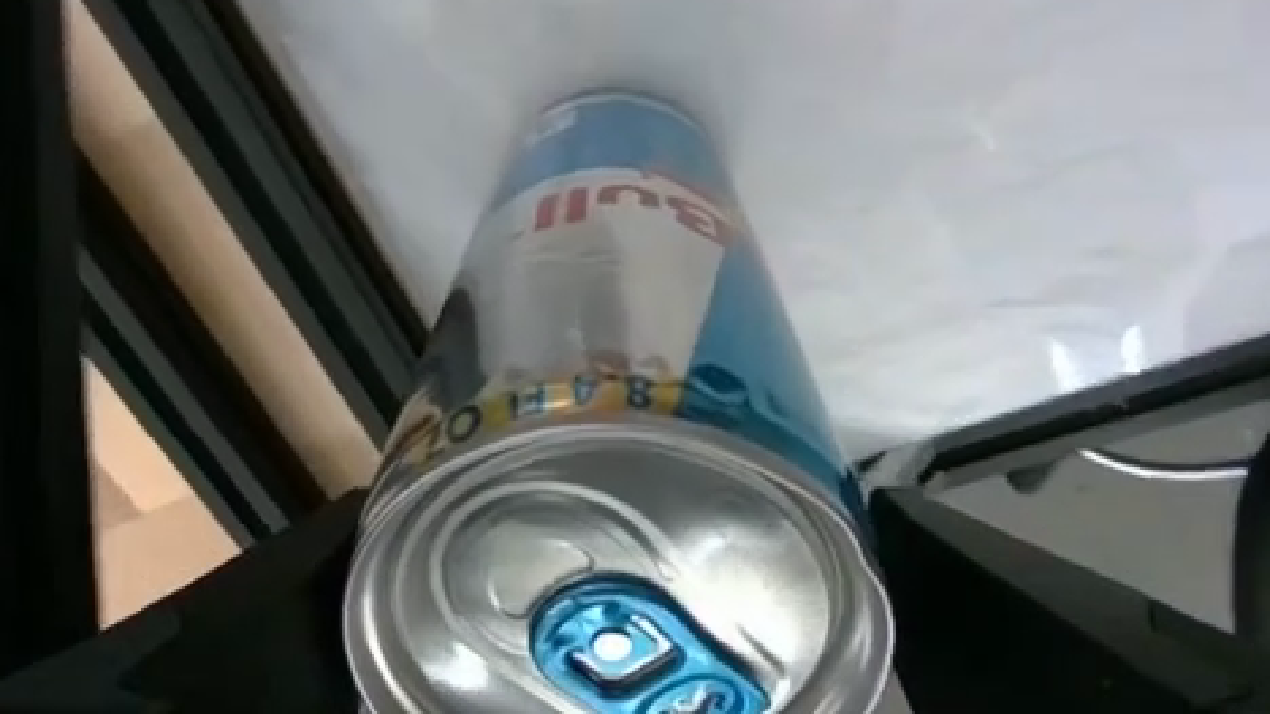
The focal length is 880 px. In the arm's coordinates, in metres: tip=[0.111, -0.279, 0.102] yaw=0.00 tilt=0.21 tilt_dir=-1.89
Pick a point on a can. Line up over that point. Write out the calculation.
Can: pixel (620, 620)
Spot straight below the gripper: (620, 522)
Offset right in the image ≈ 0.000 m
Offset up in the image ≈ 0.010 m, after correcting for the viewing angle (in raw pixels, the point is below the landing spot)
Image right, in the arm's axes = (cos(yaw), sin(yaw)) = (cos(0.00), sin(0.00)) = (1.000, 0.000)
Image up, in the arm's axes = (-sin(yaw), cos(yaw)) = (0.000, 1.000)
Move = offset right * image right + offset up * image up = 0.000 * (1.000, 0.000) + 0.010 * (0.000, 1.000) = (0.000, 0.010) m
Goal = tip + move = (0.111, -0.279) + (0.000, 0.010) = (0.111, -0.269) m
Distance to move = sqrt(0.000^2 + 0.010^2) = 0.010 m
Lined up to begin with (within 0.02 m)? 0.010 < 0.02, so yes
